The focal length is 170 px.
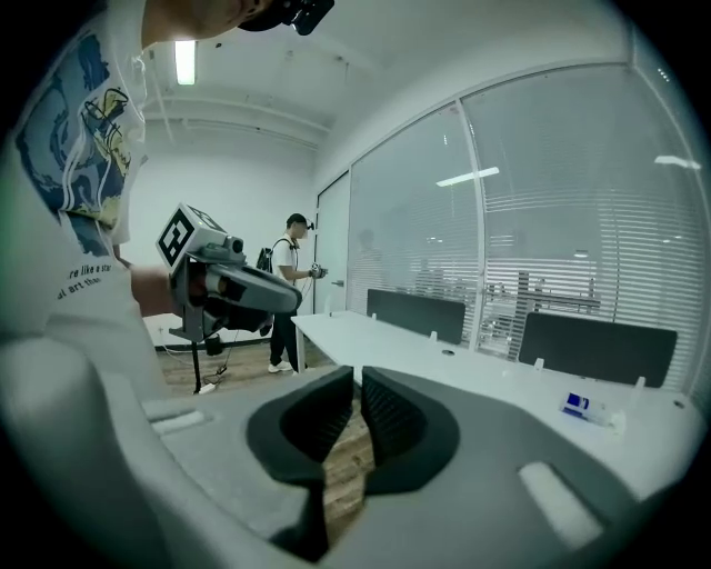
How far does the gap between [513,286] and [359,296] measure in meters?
1.217

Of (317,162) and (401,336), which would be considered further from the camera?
(317,162)

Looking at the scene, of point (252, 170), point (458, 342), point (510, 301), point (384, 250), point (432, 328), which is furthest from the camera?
point (252, 170)

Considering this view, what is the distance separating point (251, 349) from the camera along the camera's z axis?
2.138 m

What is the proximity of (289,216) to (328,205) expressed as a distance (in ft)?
2.377

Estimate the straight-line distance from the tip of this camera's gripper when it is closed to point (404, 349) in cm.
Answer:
83.2

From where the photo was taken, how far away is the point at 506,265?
0.653m

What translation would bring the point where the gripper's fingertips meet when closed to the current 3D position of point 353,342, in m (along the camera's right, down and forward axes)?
(-0.013, 0.293, 0.814)

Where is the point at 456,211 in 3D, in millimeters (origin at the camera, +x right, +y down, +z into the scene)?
(572, -408, 850)

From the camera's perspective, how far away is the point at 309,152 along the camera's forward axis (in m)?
2.584

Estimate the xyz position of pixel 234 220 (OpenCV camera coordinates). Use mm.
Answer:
(-1807, -909, 2079)

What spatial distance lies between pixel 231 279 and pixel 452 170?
120.5cm

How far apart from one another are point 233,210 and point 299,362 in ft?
7.640

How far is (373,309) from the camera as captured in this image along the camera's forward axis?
1.382m

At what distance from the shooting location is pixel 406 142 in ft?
3.613

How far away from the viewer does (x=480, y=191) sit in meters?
0.720

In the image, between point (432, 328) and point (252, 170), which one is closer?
point (432, 328)

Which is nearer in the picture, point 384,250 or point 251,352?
point 384,250

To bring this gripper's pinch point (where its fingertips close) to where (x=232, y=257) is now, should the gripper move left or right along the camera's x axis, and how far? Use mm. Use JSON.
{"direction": "left", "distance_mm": 153}

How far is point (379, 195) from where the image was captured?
1367 mm

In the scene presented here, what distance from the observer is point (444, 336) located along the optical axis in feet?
2.886

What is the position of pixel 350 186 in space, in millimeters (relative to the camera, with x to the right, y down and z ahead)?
(-75, -1063, 1710)

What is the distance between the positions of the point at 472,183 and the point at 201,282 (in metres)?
1.161

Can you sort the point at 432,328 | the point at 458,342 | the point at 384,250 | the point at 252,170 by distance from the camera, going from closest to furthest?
the point at 458,342
the point at 432,328
the point at 384,250
the point at 252,170

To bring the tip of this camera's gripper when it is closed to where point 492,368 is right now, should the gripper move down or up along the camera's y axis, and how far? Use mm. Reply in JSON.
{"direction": "down", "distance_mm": 329}

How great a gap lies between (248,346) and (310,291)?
1310mm

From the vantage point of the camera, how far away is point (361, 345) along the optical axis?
2.944ft
